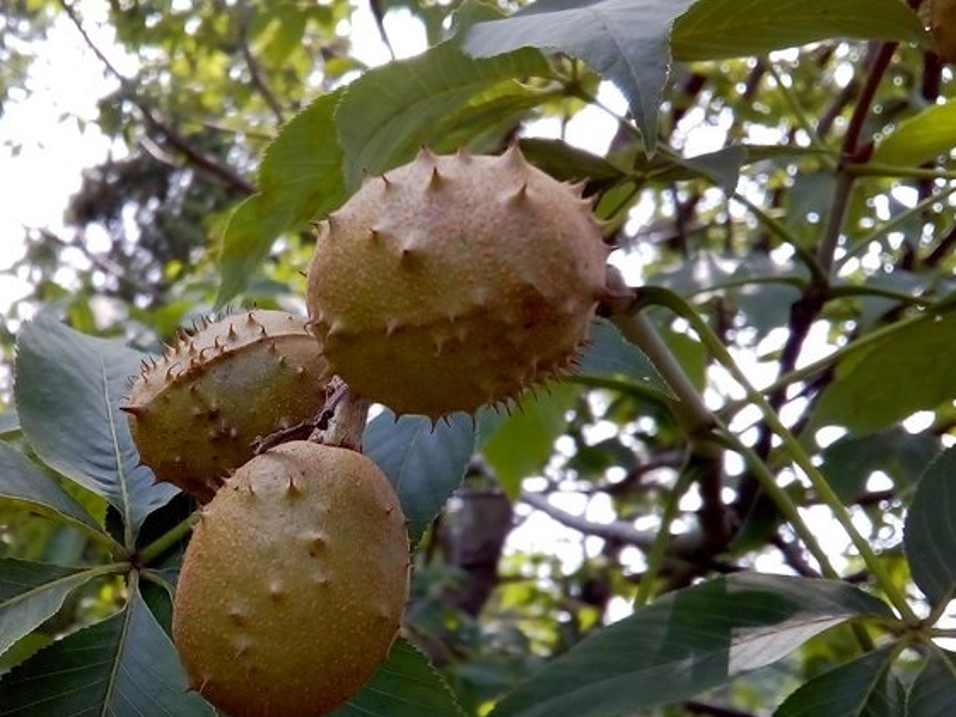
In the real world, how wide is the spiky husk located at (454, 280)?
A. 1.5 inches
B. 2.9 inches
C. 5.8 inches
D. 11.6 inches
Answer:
A
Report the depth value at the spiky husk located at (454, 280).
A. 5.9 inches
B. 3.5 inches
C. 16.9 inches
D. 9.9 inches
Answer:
D
